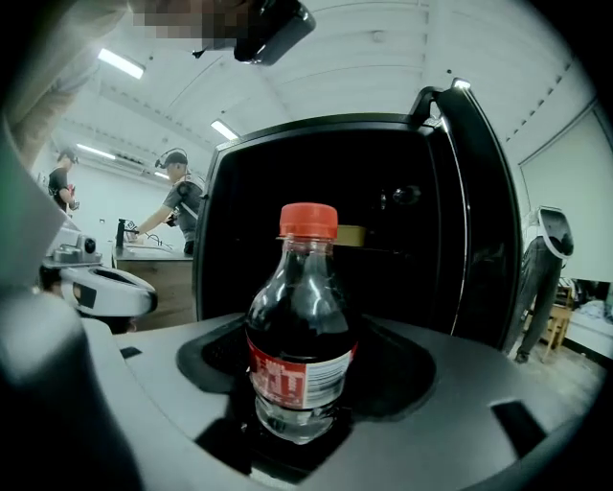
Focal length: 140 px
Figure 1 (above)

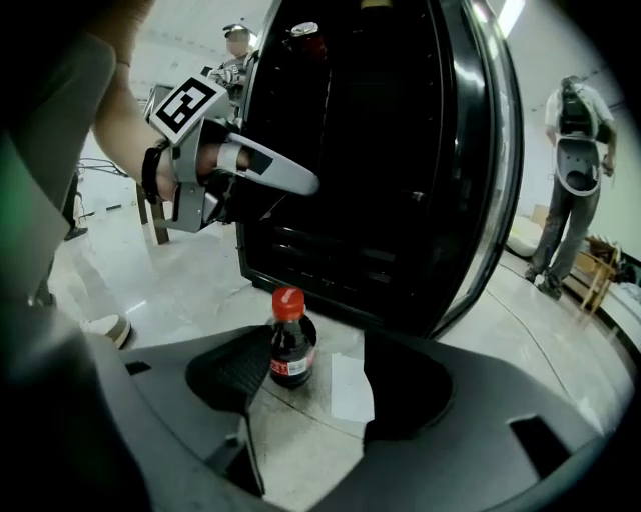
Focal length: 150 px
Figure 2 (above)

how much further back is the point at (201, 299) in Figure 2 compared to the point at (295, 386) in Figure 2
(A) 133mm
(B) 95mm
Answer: (A)
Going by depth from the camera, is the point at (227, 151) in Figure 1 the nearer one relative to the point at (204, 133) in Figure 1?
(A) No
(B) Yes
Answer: (B)
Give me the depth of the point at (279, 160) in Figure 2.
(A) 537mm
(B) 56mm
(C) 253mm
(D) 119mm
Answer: (D)
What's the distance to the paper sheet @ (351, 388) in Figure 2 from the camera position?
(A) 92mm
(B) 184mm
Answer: (B)
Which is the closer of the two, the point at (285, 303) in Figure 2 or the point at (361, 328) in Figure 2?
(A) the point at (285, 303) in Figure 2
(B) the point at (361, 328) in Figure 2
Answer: (A)
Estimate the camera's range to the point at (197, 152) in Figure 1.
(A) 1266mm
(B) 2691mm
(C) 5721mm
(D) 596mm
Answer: (B)
